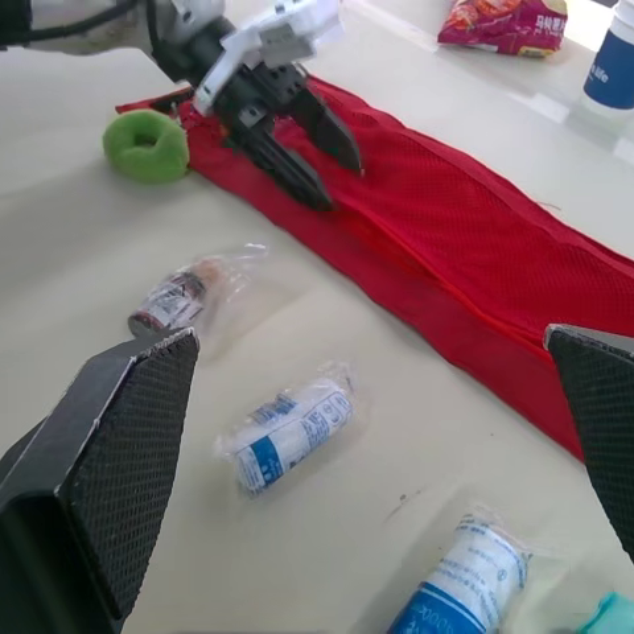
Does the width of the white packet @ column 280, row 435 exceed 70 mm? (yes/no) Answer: no
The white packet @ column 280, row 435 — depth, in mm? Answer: 252 mm
